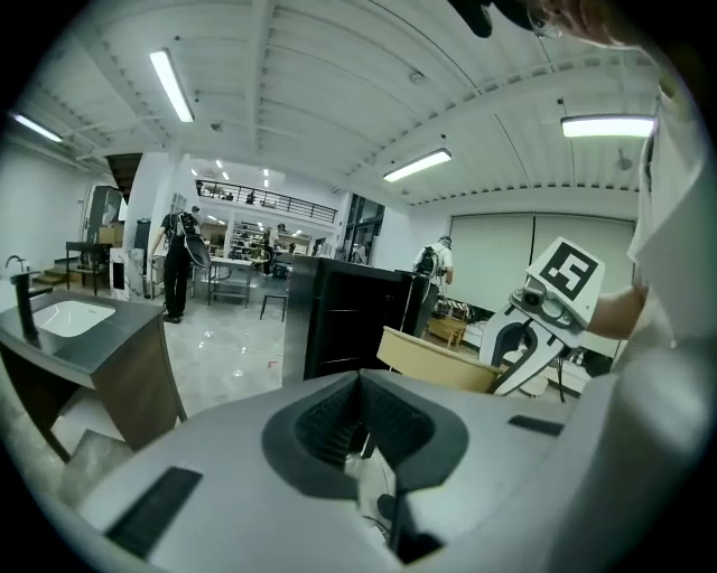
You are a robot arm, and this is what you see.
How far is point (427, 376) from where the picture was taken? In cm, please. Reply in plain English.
The camera sees point (427, 376) at a depth of 16.0cm.
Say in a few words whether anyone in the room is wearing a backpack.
Yes, someone is.
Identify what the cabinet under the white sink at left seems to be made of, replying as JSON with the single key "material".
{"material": "wood"}
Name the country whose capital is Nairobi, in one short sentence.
Nairobi is the capital of Kenya.
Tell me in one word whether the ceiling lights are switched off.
No
